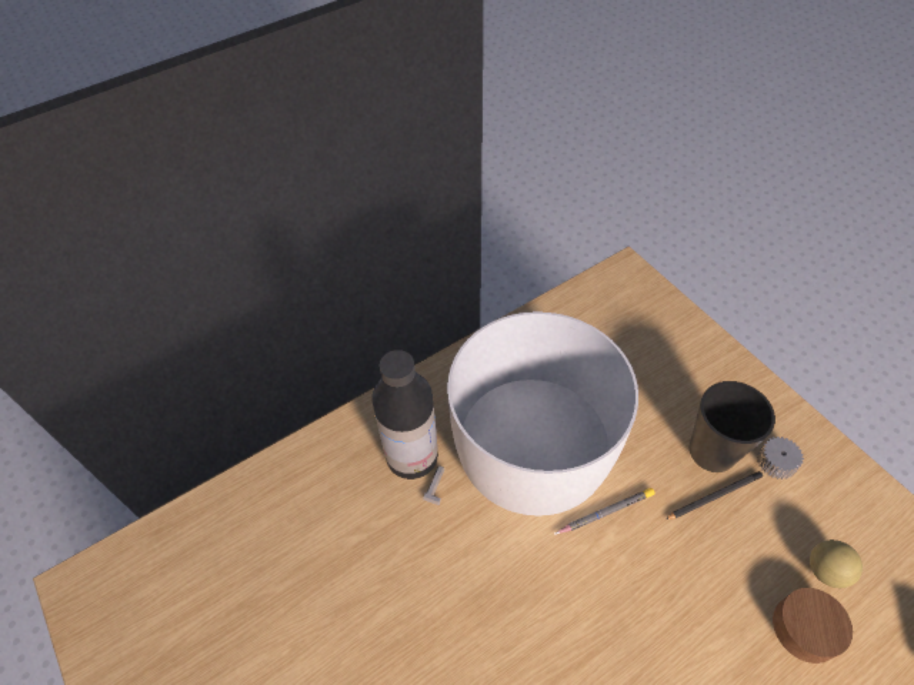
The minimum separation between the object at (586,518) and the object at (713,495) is 2.3 cm.
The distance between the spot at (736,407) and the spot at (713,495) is 9.2 cm.
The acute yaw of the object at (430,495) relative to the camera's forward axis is 23°.
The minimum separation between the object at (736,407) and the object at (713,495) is 1.4 cm.
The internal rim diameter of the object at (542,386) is 17.2 cm.
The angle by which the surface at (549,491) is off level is 88°.
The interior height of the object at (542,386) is 11.2 cm.
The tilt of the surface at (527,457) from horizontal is 0°.
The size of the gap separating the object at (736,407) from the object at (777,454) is 1.8 cm.
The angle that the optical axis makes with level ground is 54°.
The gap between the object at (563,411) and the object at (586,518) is 1.3 cm.
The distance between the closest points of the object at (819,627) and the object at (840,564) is 1.1 cm.
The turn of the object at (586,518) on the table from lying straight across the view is 23°.
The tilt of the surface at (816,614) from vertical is 90°.
